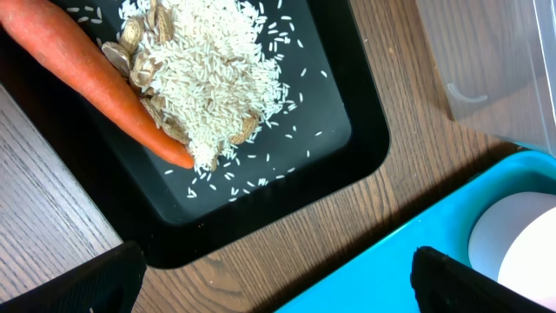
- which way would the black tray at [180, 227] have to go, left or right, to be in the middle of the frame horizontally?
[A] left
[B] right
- [B] right
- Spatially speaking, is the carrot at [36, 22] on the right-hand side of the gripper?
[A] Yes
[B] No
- [B] No
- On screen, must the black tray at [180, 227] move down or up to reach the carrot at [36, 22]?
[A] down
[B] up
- [B] up
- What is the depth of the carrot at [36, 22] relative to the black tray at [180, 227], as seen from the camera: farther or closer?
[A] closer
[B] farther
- [A] closer
